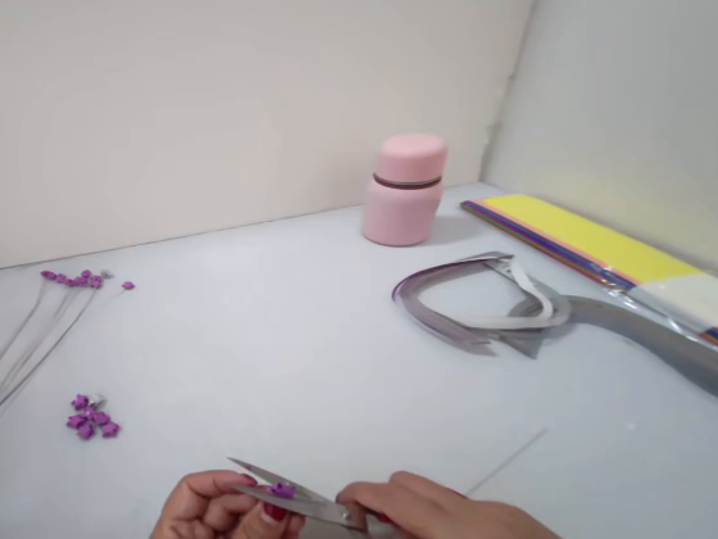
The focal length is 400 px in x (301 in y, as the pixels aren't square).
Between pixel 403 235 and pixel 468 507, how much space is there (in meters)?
0.37

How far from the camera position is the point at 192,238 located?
1.765ft

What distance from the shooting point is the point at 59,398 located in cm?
30.3

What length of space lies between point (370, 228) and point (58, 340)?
1.347 ft

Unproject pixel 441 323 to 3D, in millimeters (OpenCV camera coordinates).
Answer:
(67, 65, 440)

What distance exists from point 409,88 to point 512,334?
0.48 m

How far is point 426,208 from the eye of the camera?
0.54 metres

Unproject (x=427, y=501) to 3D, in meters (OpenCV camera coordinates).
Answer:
(0.029, 0.159, 0.254)

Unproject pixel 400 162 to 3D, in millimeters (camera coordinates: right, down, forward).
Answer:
(42, -154, 473)

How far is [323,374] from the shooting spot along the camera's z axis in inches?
14.88

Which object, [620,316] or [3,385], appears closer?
[3,385]

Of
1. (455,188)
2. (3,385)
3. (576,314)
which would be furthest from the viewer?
(455,188)

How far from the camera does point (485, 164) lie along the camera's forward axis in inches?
27.86

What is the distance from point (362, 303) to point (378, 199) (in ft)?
0.56

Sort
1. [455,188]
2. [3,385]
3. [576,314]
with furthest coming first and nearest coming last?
[455,188], [576,314], [3,385]

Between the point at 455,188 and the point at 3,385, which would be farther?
the point at 455,188

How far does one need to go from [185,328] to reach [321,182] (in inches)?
14.78

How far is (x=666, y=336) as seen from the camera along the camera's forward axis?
1.597ft

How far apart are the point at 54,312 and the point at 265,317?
24.9 centimetres

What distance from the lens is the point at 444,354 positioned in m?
0.42

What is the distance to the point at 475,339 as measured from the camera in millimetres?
413

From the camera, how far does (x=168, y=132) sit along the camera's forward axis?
20.48 inches

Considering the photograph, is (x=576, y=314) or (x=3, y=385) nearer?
(x=3, y=385)
